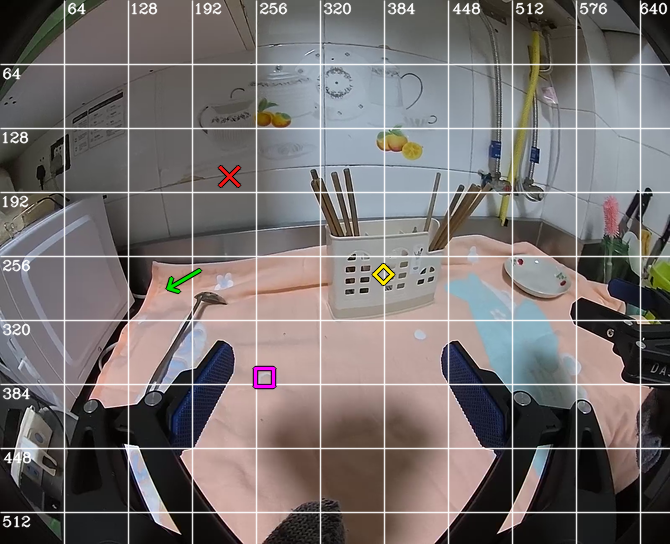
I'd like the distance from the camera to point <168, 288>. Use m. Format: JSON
{"answer_m": 0.451}
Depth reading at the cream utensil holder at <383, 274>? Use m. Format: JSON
{"answer_m": 0.383}
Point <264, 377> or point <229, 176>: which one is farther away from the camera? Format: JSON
{"answer": "point <229, 176>"}
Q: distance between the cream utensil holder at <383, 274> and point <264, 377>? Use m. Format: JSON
{"answer_m": 0.225}
